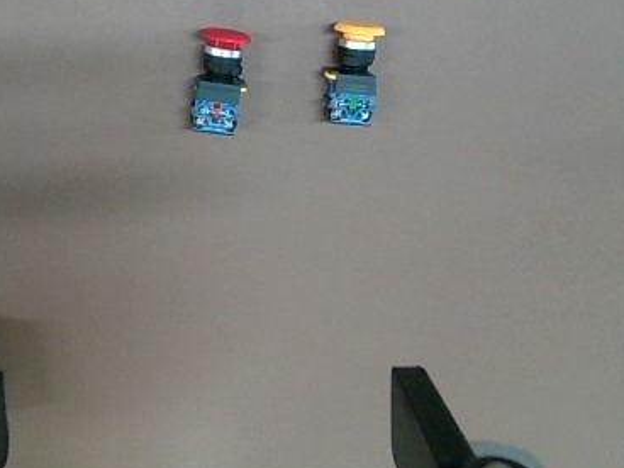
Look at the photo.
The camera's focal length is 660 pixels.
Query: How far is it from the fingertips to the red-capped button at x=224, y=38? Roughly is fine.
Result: Approx. 35cm.
